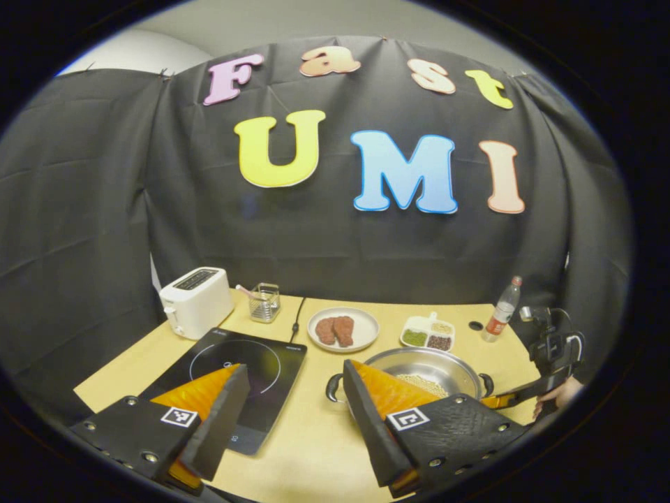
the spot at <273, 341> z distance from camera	50.6 centimetres
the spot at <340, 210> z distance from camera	77.6 centimetres
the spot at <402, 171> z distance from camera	71.5 centimetres
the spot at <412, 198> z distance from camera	74.3 centimetres
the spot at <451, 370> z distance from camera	39.9 centimetres
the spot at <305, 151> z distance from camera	70.4 centimetres
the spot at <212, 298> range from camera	58.4 centimetres
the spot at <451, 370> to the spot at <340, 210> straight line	65.7 centimetres
